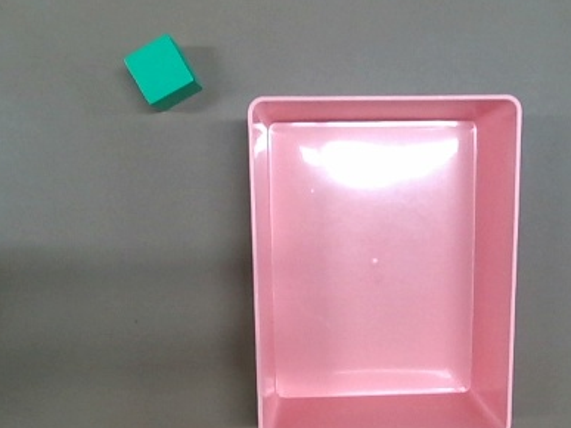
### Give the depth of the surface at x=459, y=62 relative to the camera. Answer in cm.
59.6 centimeters

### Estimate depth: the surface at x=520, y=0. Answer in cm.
59.1 centimeters

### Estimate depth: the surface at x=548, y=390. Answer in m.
0.609 meters

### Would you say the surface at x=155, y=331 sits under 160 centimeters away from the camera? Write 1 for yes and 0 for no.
1

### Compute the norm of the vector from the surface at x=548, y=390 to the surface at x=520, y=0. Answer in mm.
422 millimeters

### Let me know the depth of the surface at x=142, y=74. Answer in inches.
22.1 inches

